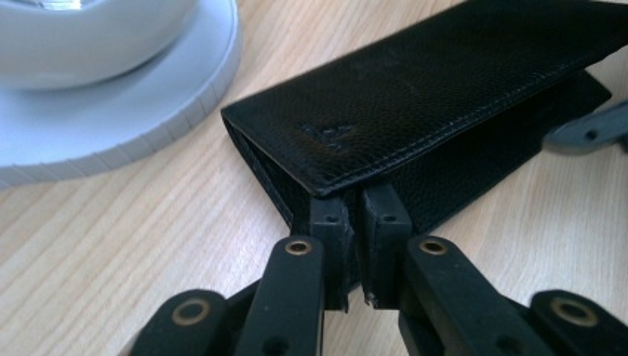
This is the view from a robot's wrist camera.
### In this picture, how far from the camera is the case located at [445, 95] (metres)? Leave out the unit.
0.106

### Please determine how far apart pixel [82, 254] and the case located at [445, 95] are. I need it in metres. Leave out the unit.
0.152

### What is the distance between the camera and pixel [602, 270] (metres)? Leave out the unit.
0.144

